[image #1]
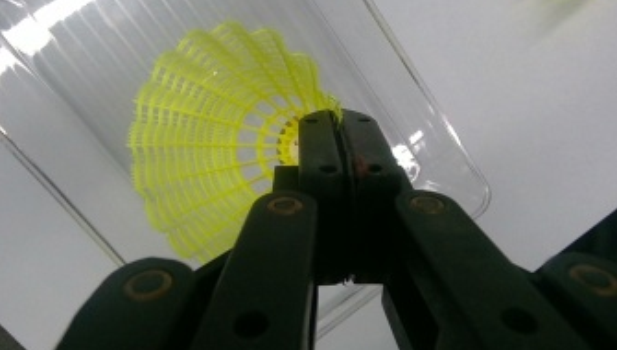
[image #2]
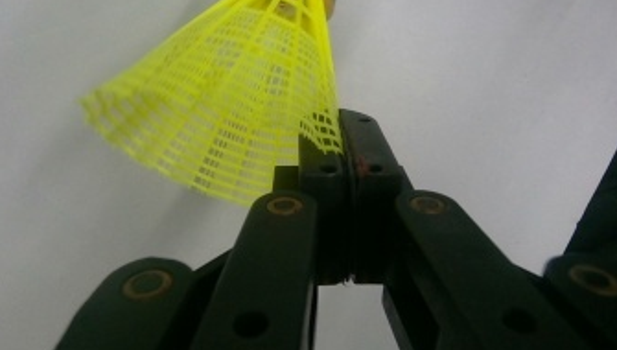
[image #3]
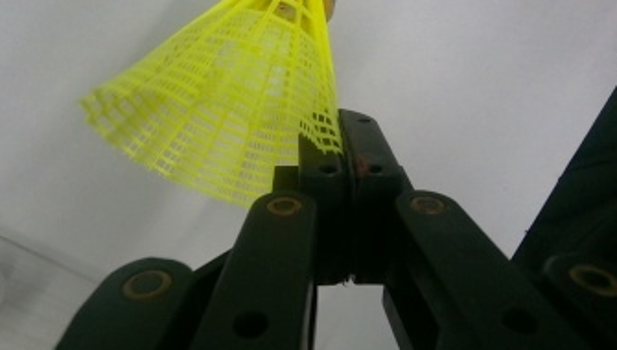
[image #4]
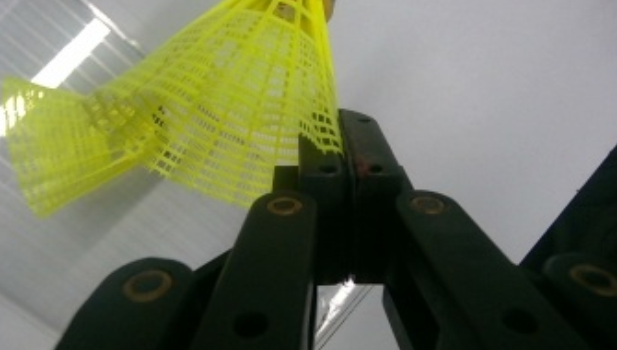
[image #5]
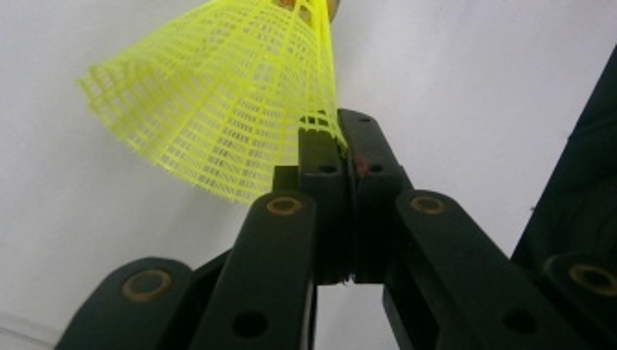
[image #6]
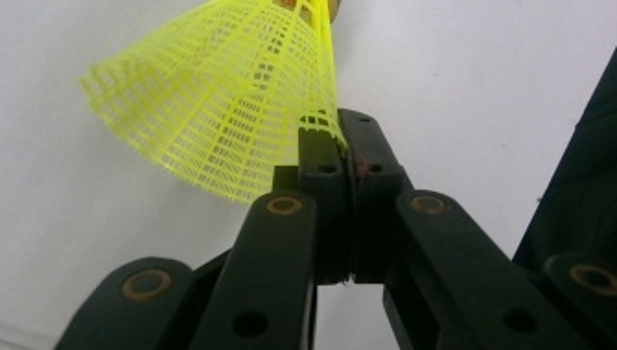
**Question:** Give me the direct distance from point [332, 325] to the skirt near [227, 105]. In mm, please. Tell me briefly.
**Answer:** About 99 millimeters, straight-line.

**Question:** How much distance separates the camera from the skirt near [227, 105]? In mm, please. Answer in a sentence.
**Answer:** I'd say 115 millimeters.

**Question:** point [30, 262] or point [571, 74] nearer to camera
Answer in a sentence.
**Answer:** Point [30, 262] is nearer.

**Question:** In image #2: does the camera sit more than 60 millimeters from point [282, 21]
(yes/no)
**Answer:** yes

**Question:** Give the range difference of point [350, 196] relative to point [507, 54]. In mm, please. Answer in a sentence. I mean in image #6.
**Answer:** I'd say -75 millimeters.

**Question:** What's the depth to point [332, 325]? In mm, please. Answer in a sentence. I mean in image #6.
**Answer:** Its depth is about 162 millimeters.

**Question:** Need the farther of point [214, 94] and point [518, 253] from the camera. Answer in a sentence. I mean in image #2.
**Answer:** Point [518, 253] sits farther back.

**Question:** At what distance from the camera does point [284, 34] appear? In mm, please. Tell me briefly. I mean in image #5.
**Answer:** About 100 millimeters.

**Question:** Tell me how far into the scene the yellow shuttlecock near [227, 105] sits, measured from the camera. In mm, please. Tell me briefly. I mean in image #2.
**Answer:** Approximately 110 millimeters.

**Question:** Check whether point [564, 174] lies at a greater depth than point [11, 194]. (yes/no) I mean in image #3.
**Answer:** yes

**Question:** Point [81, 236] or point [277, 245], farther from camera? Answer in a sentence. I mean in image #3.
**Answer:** Point [81, 236] lies farther out.

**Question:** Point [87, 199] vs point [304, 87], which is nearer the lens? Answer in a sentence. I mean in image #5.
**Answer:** Point [304, 87] is nearer.

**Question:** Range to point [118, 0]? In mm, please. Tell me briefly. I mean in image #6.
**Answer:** Maybe 134 millimeters.

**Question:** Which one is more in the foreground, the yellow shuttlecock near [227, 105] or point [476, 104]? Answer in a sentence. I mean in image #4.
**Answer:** The yellow shuttlecock near [227, 105] is nearer.

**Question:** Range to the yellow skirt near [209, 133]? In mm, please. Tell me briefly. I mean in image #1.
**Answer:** 153 millimeters.

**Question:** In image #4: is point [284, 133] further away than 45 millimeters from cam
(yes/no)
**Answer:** yes

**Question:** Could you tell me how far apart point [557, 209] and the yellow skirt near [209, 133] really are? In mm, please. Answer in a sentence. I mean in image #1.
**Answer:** I'd say 260 millimeters.

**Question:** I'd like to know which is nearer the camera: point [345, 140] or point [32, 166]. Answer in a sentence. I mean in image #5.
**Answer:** Point [345, 140] sits closer.

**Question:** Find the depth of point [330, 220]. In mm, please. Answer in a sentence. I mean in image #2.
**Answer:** That's 89 millimeters.

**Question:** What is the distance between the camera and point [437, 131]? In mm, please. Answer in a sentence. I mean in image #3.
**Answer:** Its depth is about 210 millimeters.

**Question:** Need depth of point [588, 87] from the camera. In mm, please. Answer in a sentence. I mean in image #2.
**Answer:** That's 193 millimeters.

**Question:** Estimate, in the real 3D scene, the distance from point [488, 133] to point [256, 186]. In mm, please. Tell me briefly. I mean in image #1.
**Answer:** 183 millimeters or so.

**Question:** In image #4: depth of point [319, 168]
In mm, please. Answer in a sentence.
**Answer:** That's 92 millimeters.

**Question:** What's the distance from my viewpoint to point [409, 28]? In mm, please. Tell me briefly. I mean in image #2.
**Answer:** Around 168 millimeters.

